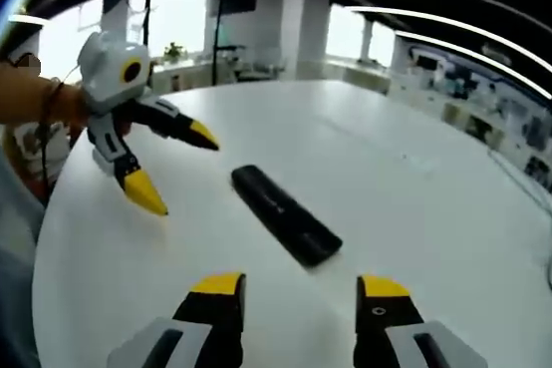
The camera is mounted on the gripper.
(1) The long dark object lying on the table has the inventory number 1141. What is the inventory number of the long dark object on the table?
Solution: Its inventory number is 1141.
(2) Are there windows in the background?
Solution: Yes, there are.
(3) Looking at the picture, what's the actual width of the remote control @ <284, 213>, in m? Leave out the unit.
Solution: 0.041
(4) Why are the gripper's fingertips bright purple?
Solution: They're yellow, not purple.
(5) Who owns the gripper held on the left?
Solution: The photo can't show that.
